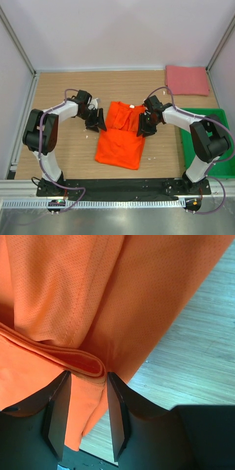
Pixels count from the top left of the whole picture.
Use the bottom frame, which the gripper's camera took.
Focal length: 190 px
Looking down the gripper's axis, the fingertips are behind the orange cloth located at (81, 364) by 6 millimetres.
